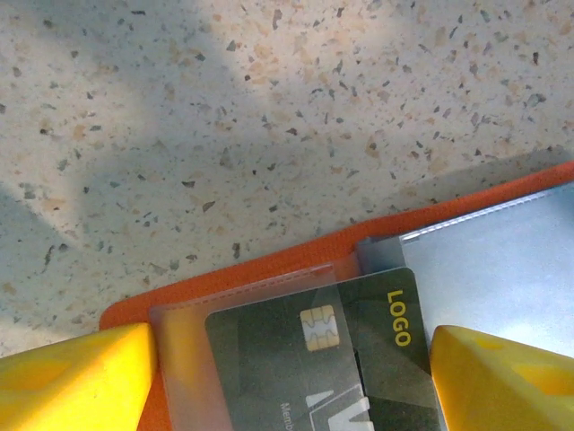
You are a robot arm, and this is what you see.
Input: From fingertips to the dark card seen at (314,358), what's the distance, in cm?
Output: About 0.9 cm.
